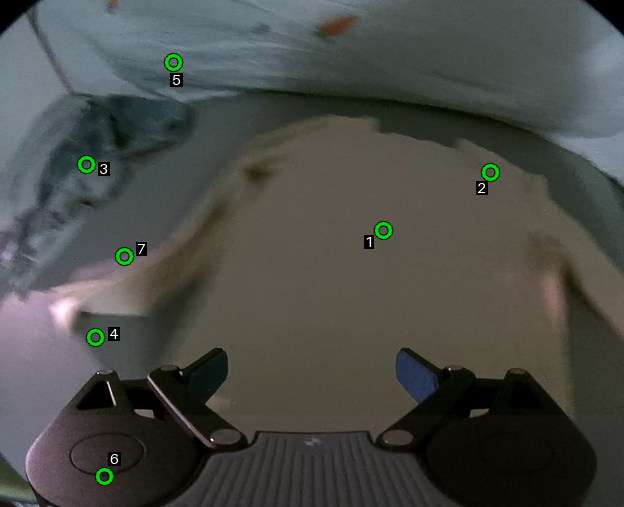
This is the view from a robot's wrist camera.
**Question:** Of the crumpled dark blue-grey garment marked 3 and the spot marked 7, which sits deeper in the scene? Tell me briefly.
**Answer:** Looks like the crumpled dark blue-grey garment marked 3.

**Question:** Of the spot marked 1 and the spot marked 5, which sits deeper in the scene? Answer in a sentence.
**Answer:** The spot marked 5 lies farther out.

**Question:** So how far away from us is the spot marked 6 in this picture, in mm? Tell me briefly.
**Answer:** 36 mm.

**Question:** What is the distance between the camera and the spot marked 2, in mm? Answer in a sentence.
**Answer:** It's roughly 298 mm from the lens.

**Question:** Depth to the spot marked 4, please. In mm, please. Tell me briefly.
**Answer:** Looks like 220 mm.

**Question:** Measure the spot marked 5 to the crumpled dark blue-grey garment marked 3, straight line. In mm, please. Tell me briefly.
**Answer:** Straight line: 267 mm.

